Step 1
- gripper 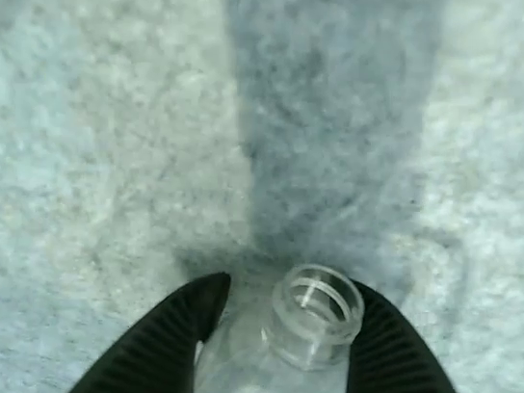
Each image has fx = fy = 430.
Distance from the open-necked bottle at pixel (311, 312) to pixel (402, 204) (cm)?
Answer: 3.3 centimeters.
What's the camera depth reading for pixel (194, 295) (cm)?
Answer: 10.9 centimeters.
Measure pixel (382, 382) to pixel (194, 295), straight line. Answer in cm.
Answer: 4.8 centimeters.
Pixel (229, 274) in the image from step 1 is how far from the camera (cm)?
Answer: 12.5 centimeters.
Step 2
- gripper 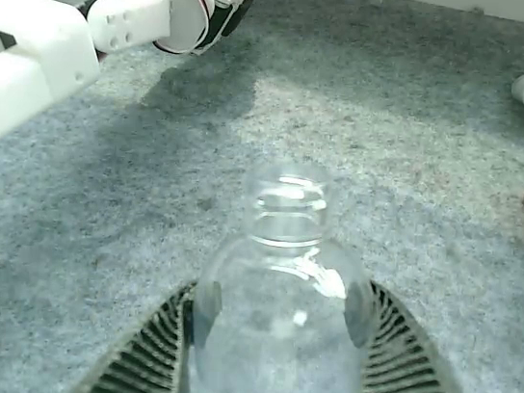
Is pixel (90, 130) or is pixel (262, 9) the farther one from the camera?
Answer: Pixel (262, 9).
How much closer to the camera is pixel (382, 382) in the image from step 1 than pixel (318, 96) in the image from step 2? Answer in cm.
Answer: 22.1 centimeters.
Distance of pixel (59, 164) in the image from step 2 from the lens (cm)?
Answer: 26.8 centimeters.
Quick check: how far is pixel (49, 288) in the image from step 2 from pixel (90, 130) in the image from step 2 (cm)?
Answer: 11.5 centimeters.
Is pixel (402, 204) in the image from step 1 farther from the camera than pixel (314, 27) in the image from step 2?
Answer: No.
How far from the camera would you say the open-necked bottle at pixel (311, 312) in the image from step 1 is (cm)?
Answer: 10.0 centimeters.
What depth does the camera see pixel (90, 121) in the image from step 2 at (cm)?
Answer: 29.4 centimeters.
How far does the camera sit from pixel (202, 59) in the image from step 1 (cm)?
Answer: 8.5 centimeters.
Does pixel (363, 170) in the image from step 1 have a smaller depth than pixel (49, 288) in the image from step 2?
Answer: Yes.
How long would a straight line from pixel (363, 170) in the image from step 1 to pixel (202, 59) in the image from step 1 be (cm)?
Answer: 4.1 centimeters.
